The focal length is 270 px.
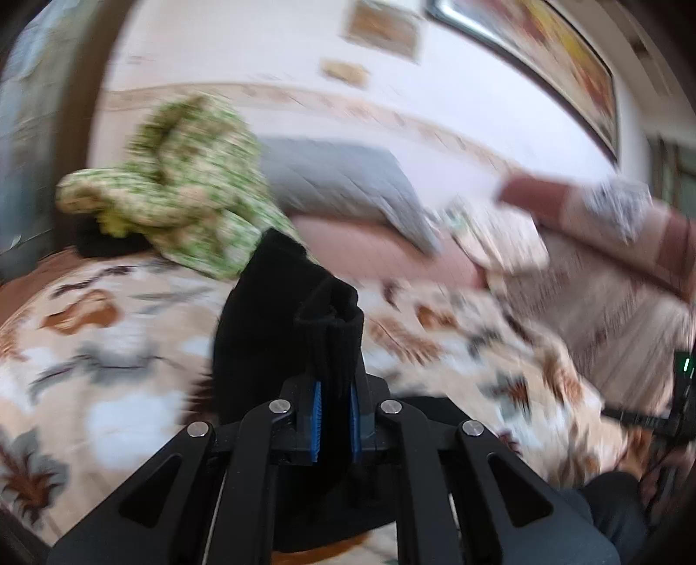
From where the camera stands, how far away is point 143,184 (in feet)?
1.451

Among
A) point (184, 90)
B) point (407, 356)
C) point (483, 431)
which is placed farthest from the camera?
point (184, 90)

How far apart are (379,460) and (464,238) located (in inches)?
34.98

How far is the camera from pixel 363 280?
2.314ft

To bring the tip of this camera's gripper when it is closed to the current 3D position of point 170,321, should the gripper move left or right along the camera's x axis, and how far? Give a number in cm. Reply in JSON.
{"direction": "left", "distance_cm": 19.6}

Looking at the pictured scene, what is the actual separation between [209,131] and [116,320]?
0.429m

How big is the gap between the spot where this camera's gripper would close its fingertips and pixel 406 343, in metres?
0.348

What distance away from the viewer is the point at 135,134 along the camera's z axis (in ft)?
1.366

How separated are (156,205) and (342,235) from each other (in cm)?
47.8

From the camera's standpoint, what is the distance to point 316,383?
94mm

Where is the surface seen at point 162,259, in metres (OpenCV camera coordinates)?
(-0.381, -0.056, 0.510)

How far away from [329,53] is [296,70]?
0.154 meters

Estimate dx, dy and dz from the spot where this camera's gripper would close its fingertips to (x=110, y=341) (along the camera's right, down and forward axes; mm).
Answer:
(-287, 38, 120)

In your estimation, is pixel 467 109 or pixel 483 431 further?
pixel 467 109

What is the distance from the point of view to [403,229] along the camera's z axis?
28.74 inches

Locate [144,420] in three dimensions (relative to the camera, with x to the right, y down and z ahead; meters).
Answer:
(-0.175, 0.126, 0.179)

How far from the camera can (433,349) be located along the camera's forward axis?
444 mm

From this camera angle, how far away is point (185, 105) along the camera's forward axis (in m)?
0.420

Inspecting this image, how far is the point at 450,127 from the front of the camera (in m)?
0.914

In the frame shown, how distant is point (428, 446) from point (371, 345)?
366 mm

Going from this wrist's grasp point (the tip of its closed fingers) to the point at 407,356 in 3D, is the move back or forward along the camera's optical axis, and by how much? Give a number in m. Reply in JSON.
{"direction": "forward", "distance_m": 0.280}

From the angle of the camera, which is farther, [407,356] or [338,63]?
[338,63]

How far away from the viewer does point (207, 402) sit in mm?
225

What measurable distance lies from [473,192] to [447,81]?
0.525 metres

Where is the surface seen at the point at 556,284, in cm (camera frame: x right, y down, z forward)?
(67.8, -0.2, 61.1)

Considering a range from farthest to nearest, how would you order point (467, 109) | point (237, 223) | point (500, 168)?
point (500, 168) → point (467, 109) → point (237, 223)

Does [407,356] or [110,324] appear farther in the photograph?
[407,356]
